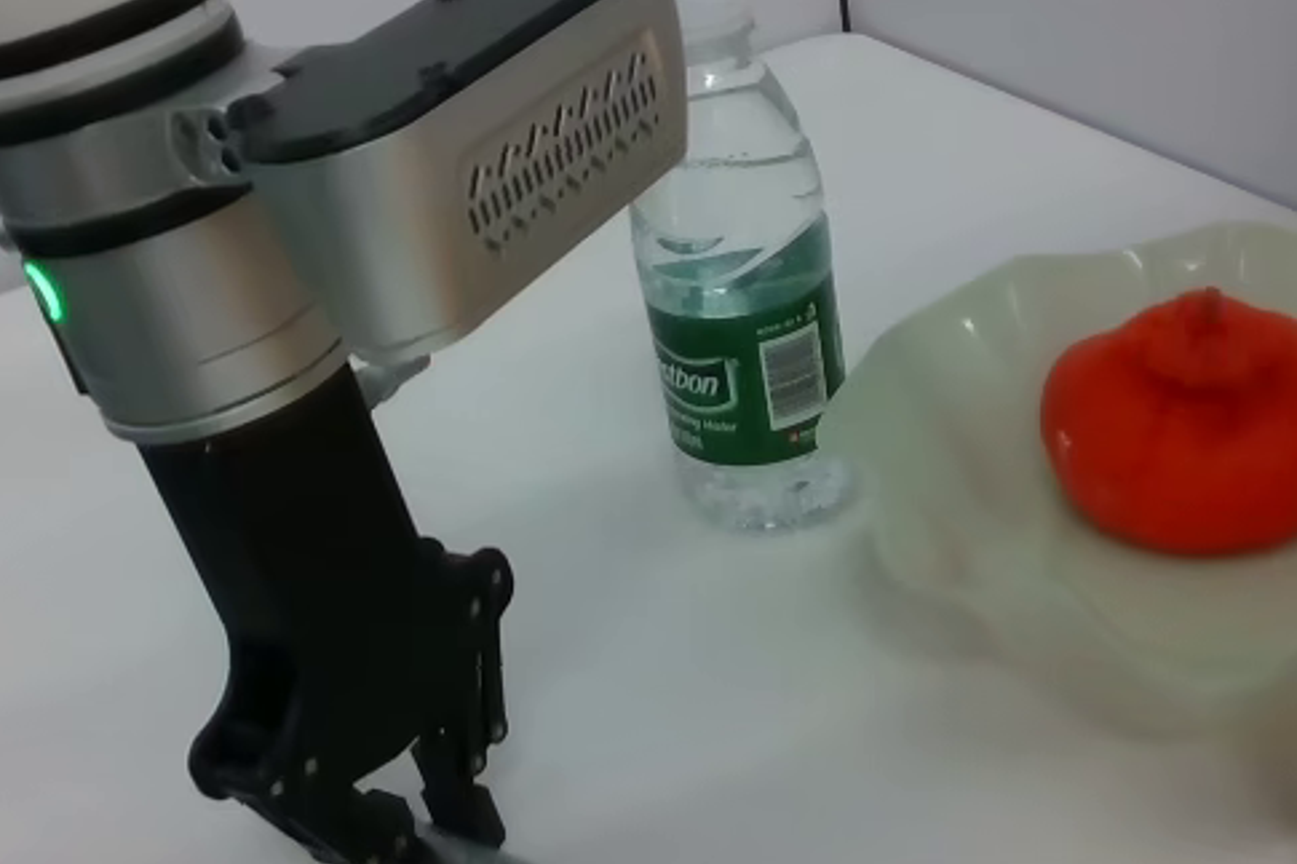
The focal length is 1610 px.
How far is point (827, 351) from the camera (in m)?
0.503
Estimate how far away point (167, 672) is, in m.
0.524
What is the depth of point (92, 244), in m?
0.301
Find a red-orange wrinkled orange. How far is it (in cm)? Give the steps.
Position in the image: (1196, 421)
Edge pixels: (1199, 290), (1199, 555)
Apparent span = 555 − 290 = 265 px
Real span ≈ 7.5 cm
Depth = focal length × real span / apparent span = 1610 × 7.5 / 265 = 45.6 cm
